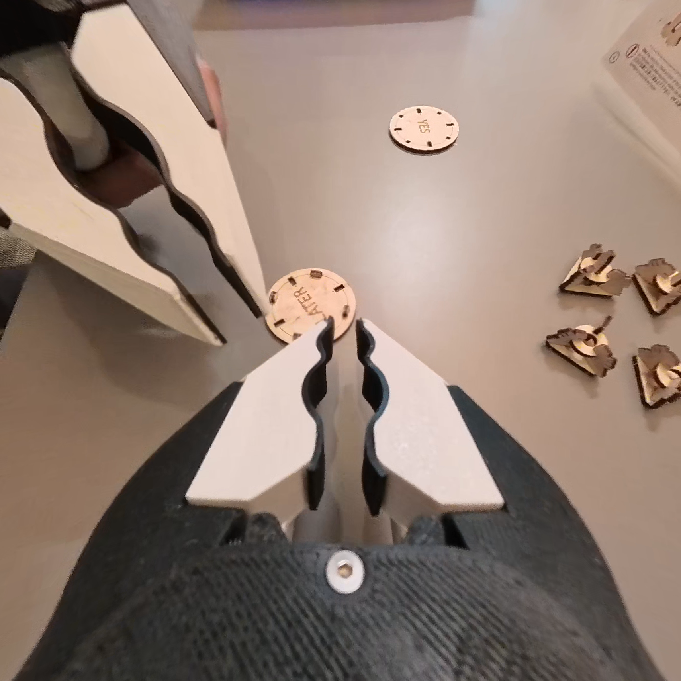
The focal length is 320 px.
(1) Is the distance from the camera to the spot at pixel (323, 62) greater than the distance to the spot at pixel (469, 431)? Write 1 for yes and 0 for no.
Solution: 1
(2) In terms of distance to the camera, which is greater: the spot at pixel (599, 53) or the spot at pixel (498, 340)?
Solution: the spot at pixel (599, 53)
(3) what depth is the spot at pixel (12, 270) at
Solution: 23.7 cm
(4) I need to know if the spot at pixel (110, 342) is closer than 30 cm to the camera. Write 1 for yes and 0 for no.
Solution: 1
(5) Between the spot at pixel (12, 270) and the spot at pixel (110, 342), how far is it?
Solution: 12.8 cm
